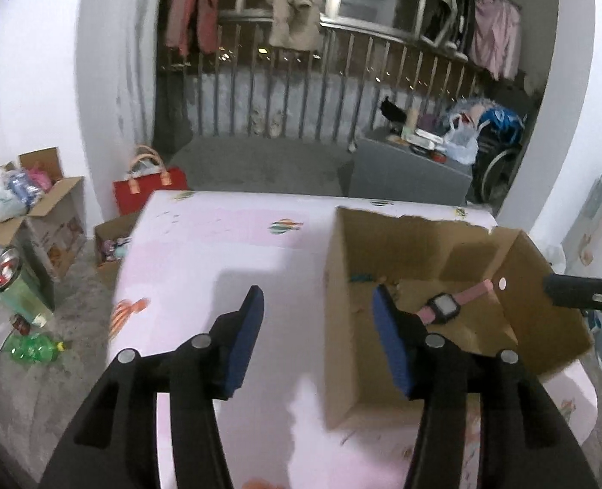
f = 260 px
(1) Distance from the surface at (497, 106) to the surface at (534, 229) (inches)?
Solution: Approximately 34.4 inches.
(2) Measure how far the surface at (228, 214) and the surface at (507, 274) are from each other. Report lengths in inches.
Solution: Approximately 19.5 inches.
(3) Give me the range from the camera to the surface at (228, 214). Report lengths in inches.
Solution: Approximately 18.4 inches.
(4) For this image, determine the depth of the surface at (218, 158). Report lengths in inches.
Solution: Approximately 70.1 inches.
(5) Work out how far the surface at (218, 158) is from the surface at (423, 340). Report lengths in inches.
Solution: Approximately 76.2 inches.
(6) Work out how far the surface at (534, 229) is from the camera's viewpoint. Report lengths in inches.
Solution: Approximately 38.1 inches.
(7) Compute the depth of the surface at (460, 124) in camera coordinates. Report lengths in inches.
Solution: Approximately 40.8 inches.
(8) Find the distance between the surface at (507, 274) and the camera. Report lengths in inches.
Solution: Approximately 12.8 inches.
